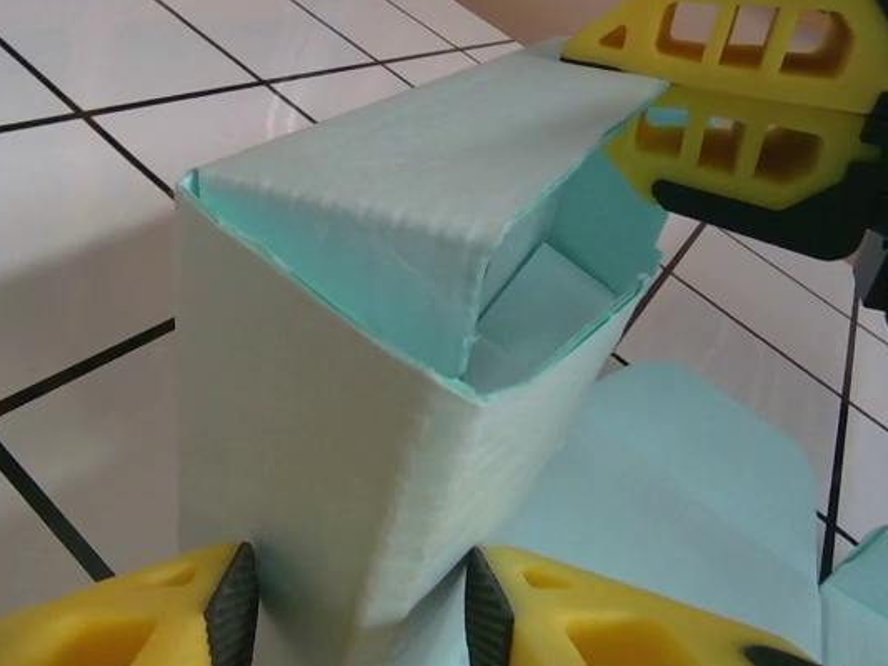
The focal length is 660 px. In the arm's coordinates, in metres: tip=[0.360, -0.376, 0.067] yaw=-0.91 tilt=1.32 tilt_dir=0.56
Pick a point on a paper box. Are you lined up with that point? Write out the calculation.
Paper box: pixel (412, 277)
Going straight down, the gripper lands at: (361, 574)
Offset right in the picture ≈ -0.012 m, after correcting for the viewing angle (in raw pixels, the point is right of the landing spot)
Offset up in the picture ≈ 0.006 m
Picture right, in the arm's axes = (cos(yaw), sin(yaw)) = (cos(-0.91), sin(-0.91)) = (0.614, -0.790)
Picture up, in the arm's axes = (-sin(yaw), cos(yaw)) = (0.790, 0.614)
Move = offset right × picture right + offset up × picture up = -0.012 × (0.614, -0.790) + 0.006 × (0.790, 0.614) = (-0.003, 0.013) m
Target = tip + move = (0.360, -0.376) + (-0.003, 0.013) = (0.357, -0.363) m
Distance to move = √((-0.003)² + 0.013²) = 0.013 m
Lined up (within 0.02 m)? 0.013 < 0.02, so yes
